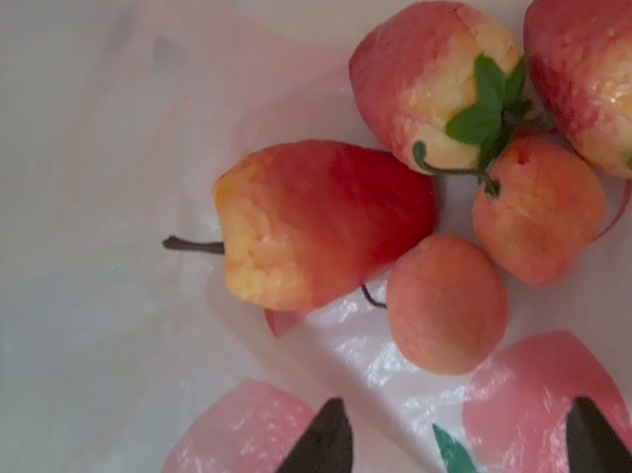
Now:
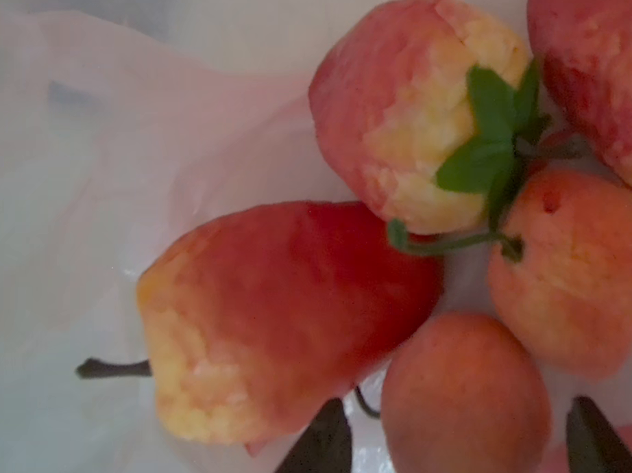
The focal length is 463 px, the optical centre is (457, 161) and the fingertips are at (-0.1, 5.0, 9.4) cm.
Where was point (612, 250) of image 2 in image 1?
[560, 192]
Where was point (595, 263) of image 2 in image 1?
[547, 200]
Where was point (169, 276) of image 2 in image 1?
[246, 177]
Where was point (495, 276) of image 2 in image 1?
[478, 208]
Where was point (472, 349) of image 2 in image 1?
[457, 254]
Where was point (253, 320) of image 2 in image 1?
[304, 214]
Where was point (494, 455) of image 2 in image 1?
[465, 323]
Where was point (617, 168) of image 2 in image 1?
[572, 140]
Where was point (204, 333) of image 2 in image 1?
[270, 217]
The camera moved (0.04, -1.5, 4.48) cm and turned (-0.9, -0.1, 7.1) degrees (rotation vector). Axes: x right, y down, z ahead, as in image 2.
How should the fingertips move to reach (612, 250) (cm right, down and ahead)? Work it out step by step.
Match in image 1: (560, 192)
Lens distortion: small
Corrected for the turn = (560, 192) rotated by (0.9, 0.1, -7.1) degrees = (563, 172)
Disparity in y = 172 - 250 = -78 px
Pixels from centre = 172 - 161 = 11 px
Depth = (focal length * move down - pixels from centre * move ahead) / disparity = (463 * (-1.5) - 11 * 4.48) / (-78) = (-694.5 - 49.28) / (-78) = -743.78 / (-78) = 9.5 cm
Right of the camera = (x - centre x) * depth / focal length = (612 - 457) * 9.5 / 463 = 3.2 cm
Down from the camera = (y - centre y) * depth / focal length = (250 - 161) * 9.5 / 463 = 1.8 cm
Offset = (right, down, depth) - fingertips = (3.2, 1.8, 9.5) - (-0.1, 5.0, 9.4) = (3.3, -3.2, 0.1) cm
Is that point where the fingertips would close? no
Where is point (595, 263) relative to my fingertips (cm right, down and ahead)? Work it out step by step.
Match in image 1: (547, 200)
Lens distortion: small
Corrected for the turn = (547, 200) rotated by (0.9, 0.1, -7.1) degrees = (551, 181)
Disparity in y = 181 - 263 = -82 px
Pixels from centre = 181 - 161 = 20 px
Depth = (focal length * move down - pixels from centre * move ahead) / disparity = (463 * (-1.5) - 20 * 4.48) / (-82) = (-694.5 - 89.6) / (-82) = -784.1 / (-82) = 9.6 cm
Right of the camera = (x - centre x) * depth / focal length = (595 - 457) * 9.6 / 463 = 2.9 cm
Down from the camera = (y - centre y) * depth / focal length = (263 - 161) * 9.6 / 463 = 2.1 cm
Offset = (right, down, depth) - fingertips = (2.9, 2.1, 9.6) - (-0.1, 5.0, 9.4) = (3.0, -2.9, 0.2) cm
Is that point where the fingertips would close? no
